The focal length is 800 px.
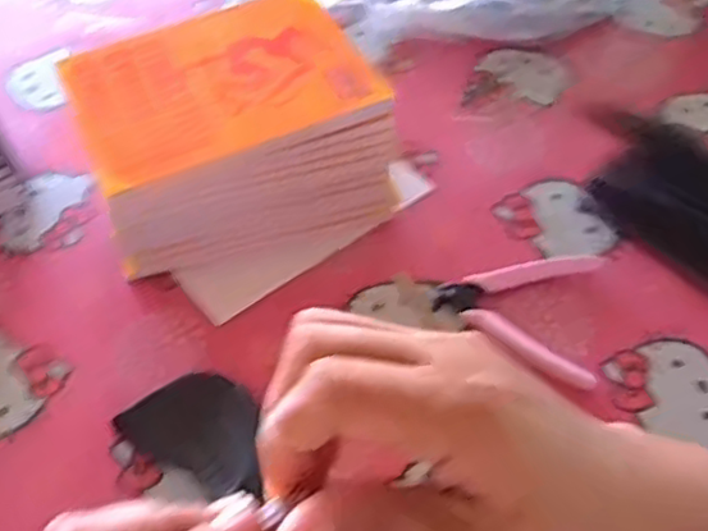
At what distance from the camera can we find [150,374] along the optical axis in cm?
51.9

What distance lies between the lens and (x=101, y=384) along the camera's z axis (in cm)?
51.4

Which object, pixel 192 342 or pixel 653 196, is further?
pixel 653 196

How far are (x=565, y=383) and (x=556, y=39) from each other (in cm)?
32.5

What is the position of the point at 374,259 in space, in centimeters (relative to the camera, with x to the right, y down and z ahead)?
(1.4, -0.4, 57.4)

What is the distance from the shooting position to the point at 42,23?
2.504 feet

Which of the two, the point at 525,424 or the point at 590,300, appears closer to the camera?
the point at 525,424

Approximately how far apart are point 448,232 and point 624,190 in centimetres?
13.1

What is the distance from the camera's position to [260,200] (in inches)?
21.05

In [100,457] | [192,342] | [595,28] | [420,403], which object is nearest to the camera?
[420,403]

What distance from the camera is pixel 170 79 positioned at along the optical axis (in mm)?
545

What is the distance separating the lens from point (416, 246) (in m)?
0.589

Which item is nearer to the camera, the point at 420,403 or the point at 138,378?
the point at 420,403

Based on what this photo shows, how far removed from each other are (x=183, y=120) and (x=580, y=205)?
11.51 inches

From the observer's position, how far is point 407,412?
198 millimetres

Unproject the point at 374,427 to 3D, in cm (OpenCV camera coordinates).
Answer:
(0.5, 4.1, 19.8)

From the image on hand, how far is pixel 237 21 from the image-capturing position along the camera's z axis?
582 millimetres

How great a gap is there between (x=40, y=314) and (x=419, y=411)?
0.418m

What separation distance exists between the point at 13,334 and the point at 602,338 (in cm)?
39.4

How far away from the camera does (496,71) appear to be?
69.6 cm

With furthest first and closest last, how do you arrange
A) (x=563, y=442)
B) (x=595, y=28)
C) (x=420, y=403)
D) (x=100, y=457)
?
(x=595, y=28)
(x=100, y=457)
(x=563, y=442)
(x=420, y=403)

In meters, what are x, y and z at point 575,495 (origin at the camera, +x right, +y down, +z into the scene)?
(0.061, 0.064, 0.220)

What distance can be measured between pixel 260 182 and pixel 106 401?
174 mm
